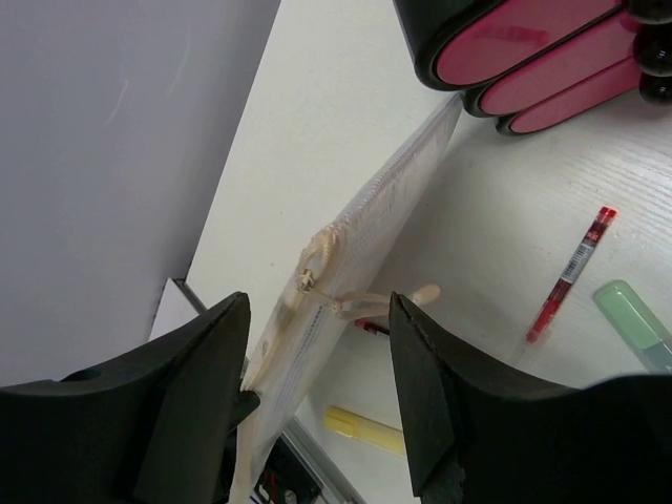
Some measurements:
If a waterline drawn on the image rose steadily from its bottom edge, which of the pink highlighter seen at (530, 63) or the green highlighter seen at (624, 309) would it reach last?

the pink highlighter

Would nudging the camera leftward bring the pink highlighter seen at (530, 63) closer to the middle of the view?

no

